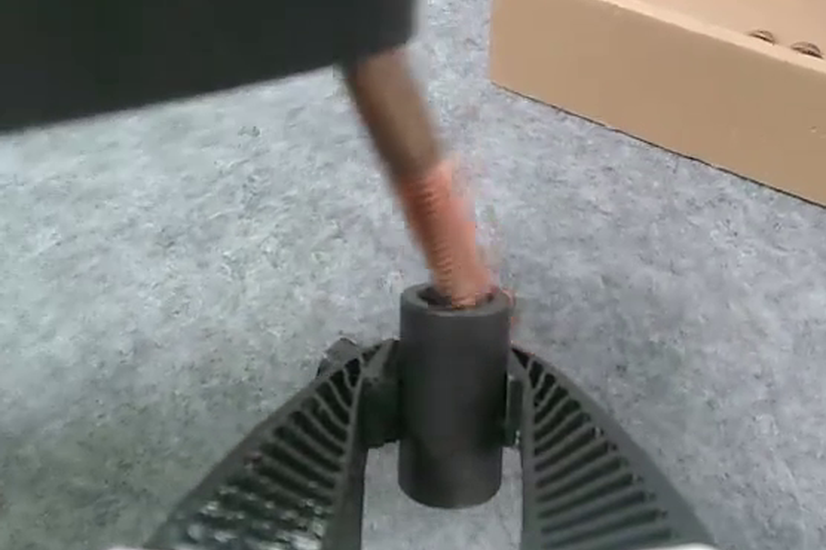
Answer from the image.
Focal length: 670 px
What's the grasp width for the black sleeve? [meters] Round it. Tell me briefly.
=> About 0.02 metres, judging by the image.
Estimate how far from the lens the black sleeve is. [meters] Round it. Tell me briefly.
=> Maybe 0.11 metres.
